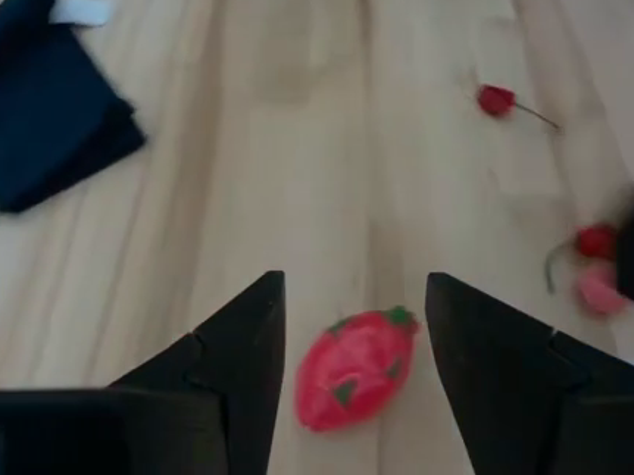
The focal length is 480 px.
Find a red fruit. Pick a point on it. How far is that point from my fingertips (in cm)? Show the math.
Where the fingertips would meet: pixel (358, 298), depth: about 11.0 cm
Red fruit: pixel (355, 369), depth: about 22.6 cm
Ahead = object depth - fingertip depth = 22.6 - 11.0 = 11.6 cm
Right of the fingertips: about 1.0 cm
Down from the fingertips: about 5.4 cm
Straight-line distance = sqrt(ahead^2 + right^2 + down^2) = sqrt(11.6^2 + 1.0^2 + 5.4^2) = 12.8 cm
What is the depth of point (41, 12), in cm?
41.3
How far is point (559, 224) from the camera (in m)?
0.317
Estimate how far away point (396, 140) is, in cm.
35.8
